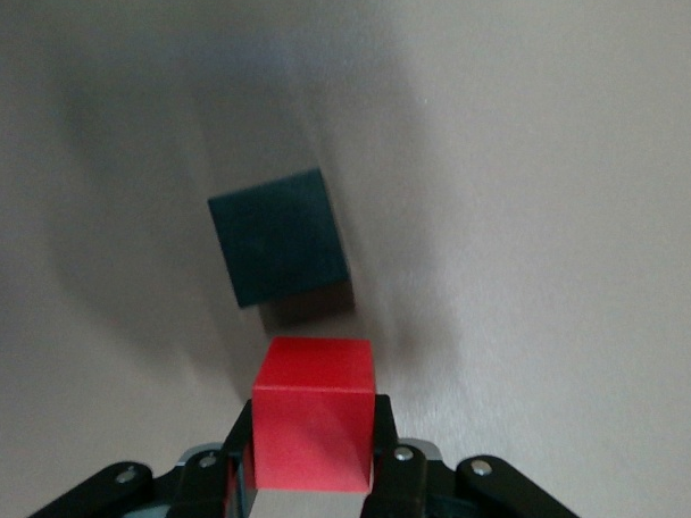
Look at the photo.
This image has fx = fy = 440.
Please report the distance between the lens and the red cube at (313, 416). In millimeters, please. 119 millimeters
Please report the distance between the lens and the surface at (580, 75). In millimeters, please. 157 millimeters
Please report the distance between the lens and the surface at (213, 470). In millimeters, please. 110 millimeters
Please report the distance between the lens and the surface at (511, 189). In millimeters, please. 161 millimeters
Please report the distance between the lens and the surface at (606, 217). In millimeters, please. 161 millimeters
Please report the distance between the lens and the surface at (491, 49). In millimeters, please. 157 millimeters
